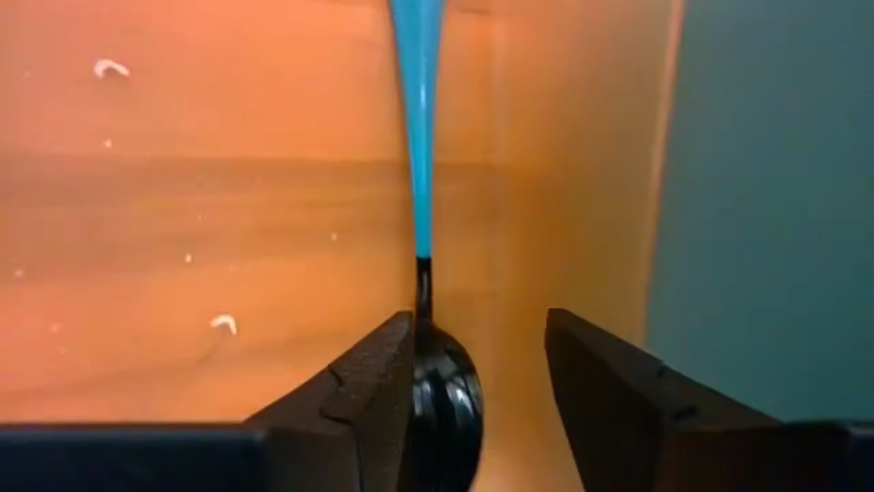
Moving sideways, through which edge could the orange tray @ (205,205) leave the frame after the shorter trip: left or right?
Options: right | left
left
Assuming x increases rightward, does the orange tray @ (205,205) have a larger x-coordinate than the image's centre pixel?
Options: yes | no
no
